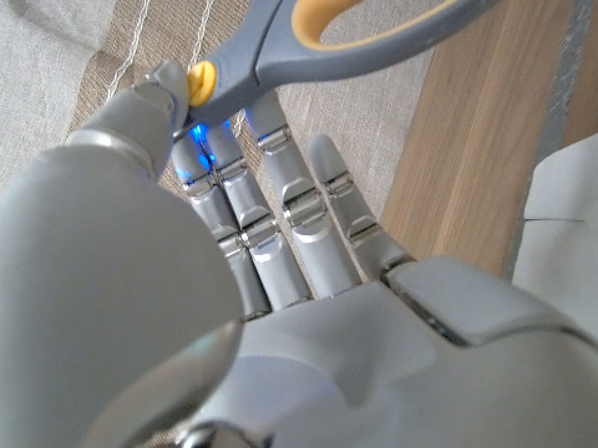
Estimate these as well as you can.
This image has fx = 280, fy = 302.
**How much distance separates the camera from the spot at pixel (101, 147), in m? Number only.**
0.055

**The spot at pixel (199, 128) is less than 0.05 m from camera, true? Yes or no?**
No.

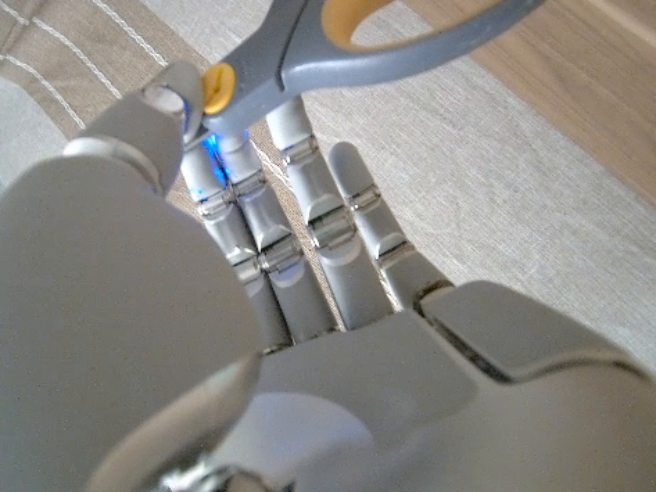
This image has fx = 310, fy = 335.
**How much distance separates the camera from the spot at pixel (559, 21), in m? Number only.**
0.304

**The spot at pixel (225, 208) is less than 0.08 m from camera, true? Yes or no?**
No.

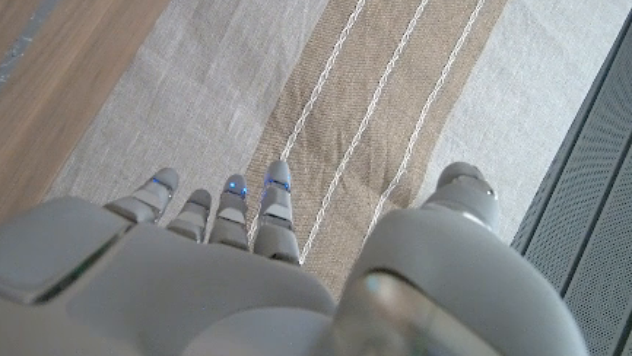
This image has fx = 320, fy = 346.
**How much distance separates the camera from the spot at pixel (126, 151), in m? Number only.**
0.487

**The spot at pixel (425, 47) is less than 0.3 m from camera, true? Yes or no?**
No.

